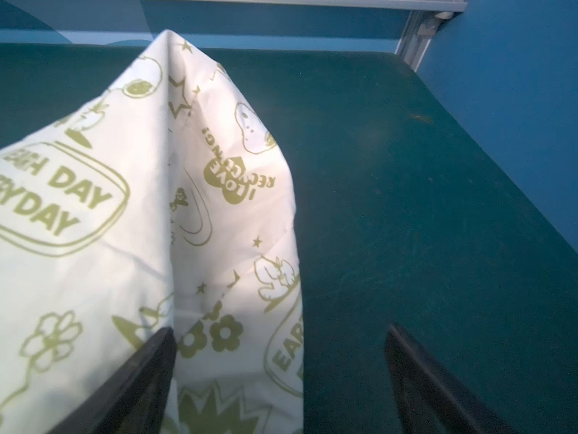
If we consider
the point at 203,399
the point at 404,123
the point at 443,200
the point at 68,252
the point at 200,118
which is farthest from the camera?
the point at 404,123

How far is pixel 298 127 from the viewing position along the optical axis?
258 mm

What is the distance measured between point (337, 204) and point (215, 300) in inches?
4.65

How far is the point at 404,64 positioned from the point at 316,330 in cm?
38.9

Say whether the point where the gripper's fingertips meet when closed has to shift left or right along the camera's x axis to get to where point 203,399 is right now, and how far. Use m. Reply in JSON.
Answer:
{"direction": "left", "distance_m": 0.032}

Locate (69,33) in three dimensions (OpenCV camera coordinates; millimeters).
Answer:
(-315, -245, 312)

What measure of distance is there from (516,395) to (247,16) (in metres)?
0.44

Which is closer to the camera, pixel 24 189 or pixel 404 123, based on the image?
pixel 24 189

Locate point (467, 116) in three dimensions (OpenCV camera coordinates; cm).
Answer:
(23.2, -12.4, 32.7)

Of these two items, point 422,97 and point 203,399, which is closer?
point 203,399

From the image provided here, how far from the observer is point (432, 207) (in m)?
0.21

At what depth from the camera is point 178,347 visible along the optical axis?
123 mm

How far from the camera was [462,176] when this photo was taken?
0.24 m

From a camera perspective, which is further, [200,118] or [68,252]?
[200,118]

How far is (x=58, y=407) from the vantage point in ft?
0.21

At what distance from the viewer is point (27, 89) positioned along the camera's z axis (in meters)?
0.25

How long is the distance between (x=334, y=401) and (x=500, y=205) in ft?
0.68

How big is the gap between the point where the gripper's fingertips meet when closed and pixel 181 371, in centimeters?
5.5

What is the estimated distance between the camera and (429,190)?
0.22 metres

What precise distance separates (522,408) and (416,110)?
266 millimetres

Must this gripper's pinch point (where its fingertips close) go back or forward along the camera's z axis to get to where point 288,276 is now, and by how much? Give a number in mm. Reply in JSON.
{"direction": "forward", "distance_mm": 47}

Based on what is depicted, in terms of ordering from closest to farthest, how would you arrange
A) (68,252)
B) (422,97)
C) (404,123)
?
1. (68,252)
2. (404,123)
3. (422,97)

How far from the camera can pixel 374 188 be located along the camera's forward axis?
219 millimetres

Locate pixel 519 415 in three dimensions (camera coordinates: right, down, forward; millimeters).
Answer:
(117, 95, 139)

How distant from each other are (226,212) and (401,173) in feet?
0.55

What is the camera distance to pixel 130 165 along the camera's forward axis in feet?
0.31

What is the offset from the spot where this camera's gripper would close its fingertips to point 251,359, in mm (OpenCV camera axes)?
(-12, 22, 27)
